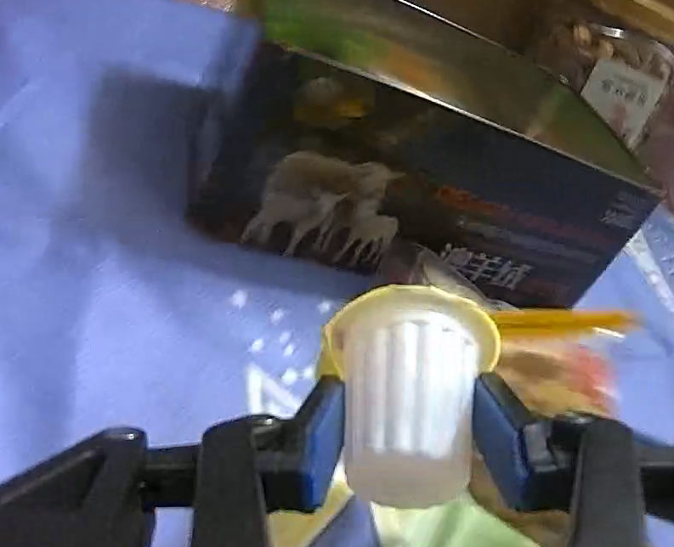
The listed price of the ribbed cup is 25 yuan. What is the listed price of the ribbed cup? The listed price of the ribbed cup is 25 yuan.
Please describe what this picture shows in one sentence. The picture shows a gripper holding a white ribbed cup with a yellow rim above a blue surface, with a dark box printed with sheep lying behind it.
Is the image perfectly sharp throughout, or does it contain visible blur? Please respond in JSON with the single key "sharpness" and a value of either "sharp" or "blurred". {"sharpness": "blurred"}
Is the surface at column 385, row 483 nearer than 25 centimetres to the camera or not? yes
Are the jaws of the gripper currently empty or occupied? The jaws of the gripper are occupied.
